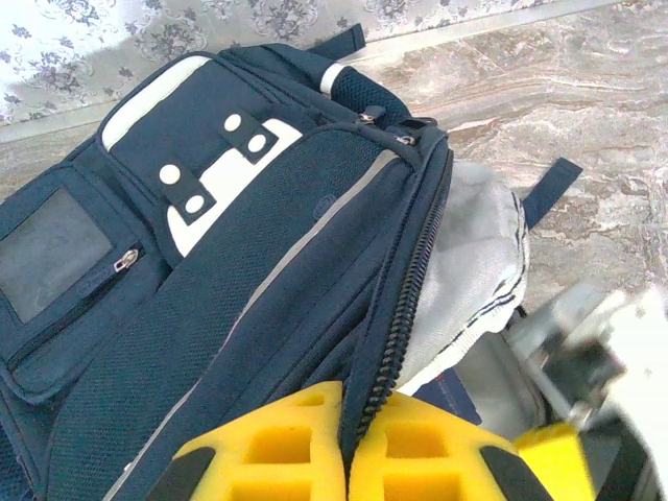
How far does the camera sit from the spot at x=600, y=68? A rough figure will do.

approx. 42 cm

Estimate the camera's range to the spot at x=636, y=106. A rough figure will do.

approx. 41 cm

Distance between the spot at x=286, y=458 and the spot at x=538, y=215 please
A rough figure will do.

approx. 36 cm

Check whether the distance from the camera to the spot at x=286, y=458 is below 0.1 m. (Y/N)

Y

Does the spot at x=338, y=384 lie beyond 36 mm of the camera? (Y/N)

Y

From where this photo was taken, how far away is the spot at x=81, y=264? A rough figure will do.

approx. 31 cm

